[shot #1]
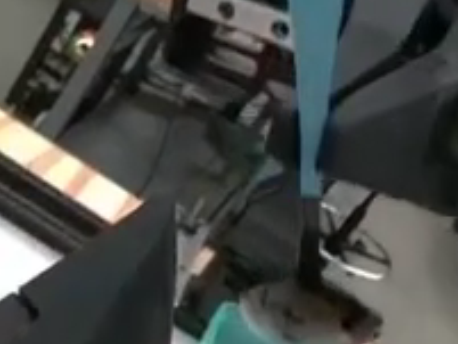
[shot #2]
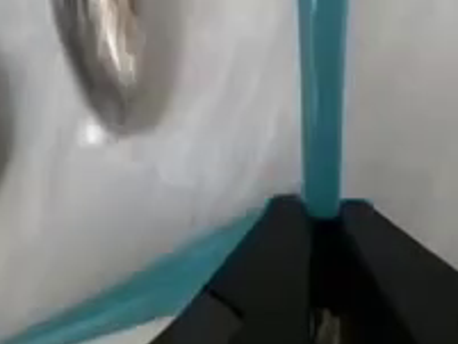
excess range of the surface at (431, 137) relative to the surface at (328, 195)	1.4 in
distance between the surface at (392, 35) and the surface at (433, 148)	0.9 in
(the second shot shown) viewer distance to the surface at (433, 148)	5.7 in
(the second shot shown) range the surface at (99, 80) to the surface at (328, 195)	2.3 in
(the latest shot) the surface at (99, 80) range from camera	5.7 in
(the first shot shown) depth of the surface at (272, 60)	9.7 in
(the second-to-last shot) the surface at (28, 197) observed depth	29.4 in
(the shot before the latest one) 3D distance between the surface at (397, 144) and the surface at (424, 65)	0.9 in
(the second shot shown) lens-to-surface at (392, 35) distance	5.7 in
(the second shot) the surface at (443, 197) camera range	5.8 in
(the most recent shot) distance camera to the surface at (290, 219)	3.8 in
